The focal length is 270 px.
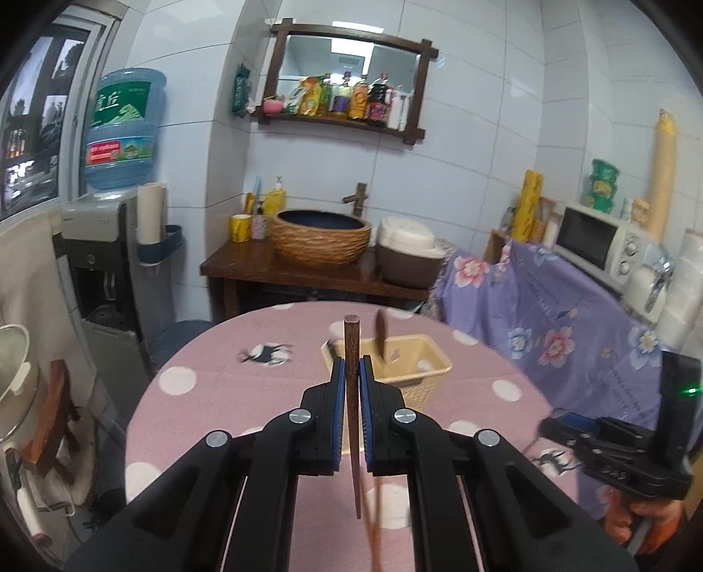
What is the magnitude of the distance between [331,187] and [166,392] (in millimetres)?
1066

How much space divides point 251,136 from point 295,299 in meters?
0.788

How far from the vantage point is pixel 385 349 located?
13.29 inches

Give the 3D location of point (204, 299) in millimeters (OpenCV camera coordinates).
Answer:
(-565, 18, 926)

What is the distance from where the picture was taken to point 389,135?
1.067 meters

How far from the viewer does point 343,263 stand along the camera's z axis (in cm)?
92.9

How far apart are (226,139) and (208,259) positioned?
1.491ft

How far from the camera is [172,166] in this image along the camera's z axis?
692 mm

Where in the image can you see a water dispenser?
(106, 247)

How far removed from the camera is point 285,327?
584mm

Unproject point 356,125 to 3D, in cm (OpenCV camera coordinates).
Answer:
(1.6, -71.8, 98.3)

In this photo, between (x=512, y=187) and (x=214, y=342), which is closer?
(x=214, y=342)

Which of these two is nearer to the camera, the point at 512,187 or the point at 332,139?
the point at 332,139

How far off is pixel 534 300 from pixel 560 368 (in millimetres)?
334

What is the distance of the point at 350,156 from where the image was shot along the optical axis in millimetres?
1106

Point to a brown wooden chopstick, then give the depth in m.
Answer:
(352, 352), 0.119 m

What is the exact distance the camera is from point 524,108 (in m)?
0.978

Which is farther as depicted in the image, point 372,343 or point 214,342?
point 214,342

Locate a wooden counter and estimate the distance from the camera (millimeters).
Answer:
(308, 273), 869 millimeters

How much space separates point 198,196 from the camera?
2.475 ft
